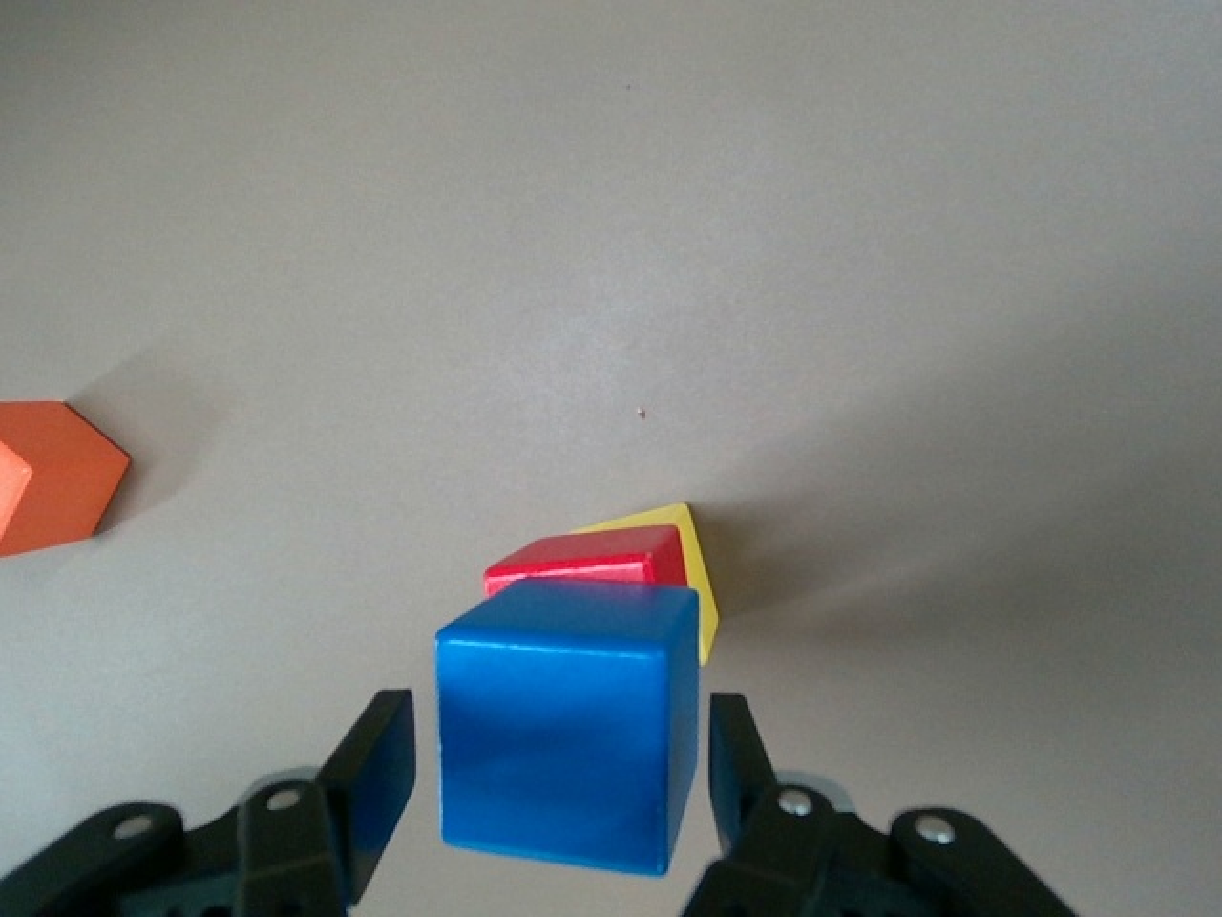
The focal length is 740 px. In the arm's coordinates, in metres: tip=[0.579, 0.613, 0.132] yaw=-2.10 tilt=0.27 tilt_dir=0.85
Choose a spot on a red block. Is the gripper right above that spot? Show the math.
Red block: at (625, 554)
Going straight down, the gripper lands at: (567, 730)
Gap right in the picture: about 0.005 m
Gap up in the picture: about 0.033 m
Picture right, in the arm's axes = (cos(yaw), sin(yaw)) = (cos(-2.10), sin(-2.10)) = (-0.505, -0.863)
Picture up, in the arm's axes = (-sin(yaw), cos(yaw)) = (0.863, -0.505)
Move = gap right * picture right + gap up * picture up = 0.005 * (-0.505, -0.863) + 0.033 * (0.863, -0.505) = (0.026, -0.021) m
Target = tip + move = (0.579, 0.613) + (0.026, -0.021) = (0.605, 0.592) m
Distance to move = sqrt(0.026^2 + (-0.021)^2) = 0.033 m
Lined up (within 0.02 m)? 0.033 >= 0.02, so no
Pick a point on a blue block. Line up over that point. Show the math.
Blue block: at (566, 677)
Going straight down, the gripper lands at: (567, 730)
Gap right in the picture: about 0.006 m
Gap up in the picture: about 0.019 m
Picture right, in the arm's axes = (cos(yaw), sin(yaw)) = (cos(-2.10), sin(-2.10)) = (-0.505, -0.863)
Picture up, in the arm's axes = (-sin(yaw), cos(yaw)) = (0.863, -0.505)
Move = gap right * picture right + gap up * picture up = 0.006 * (-0.505, -0.863) + 0.019 * (0.863, -0.505) = (0.013, -0.015) m
Target = tip + move = (0.579, 0.613) + (0.013, -0.015) = (0.592, 0.598) m
Distance to move = sqrt(0.013^2 + (-0.015)^2) = 0.01985 m
Lined up before moving (within 0.02 m)? 0.01985 < 0.02, so yes
